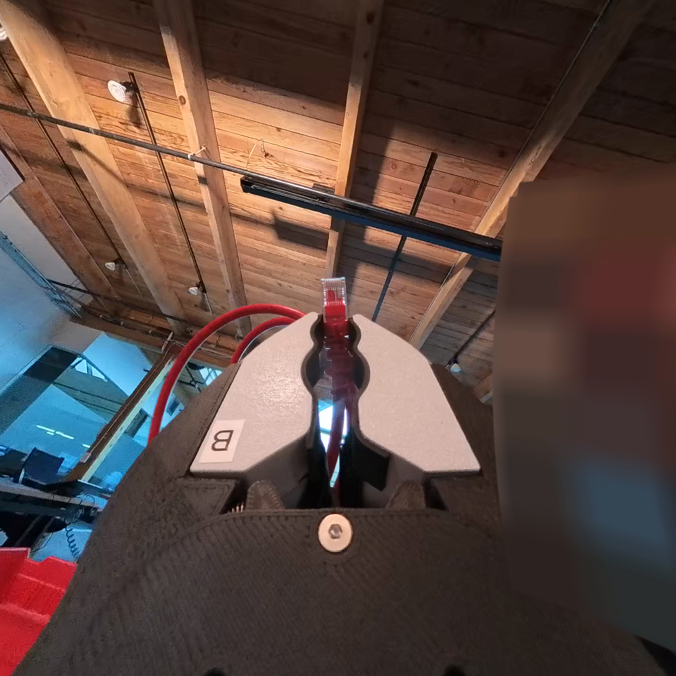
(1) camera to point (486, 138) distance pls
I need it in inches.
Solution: 79.1 inches.
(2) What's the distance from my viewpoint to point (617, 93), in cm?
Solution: 168.3 centimeters.
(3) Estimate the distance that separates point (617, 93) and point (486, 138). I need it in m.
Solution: 0.688 meters.
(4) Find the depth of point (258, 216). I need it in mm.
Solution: 3001 millimeters.
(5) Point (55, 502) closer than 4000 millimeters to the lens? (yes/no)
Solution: Yes.
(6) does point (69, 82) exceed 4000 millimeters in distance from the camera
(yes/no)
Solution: No.
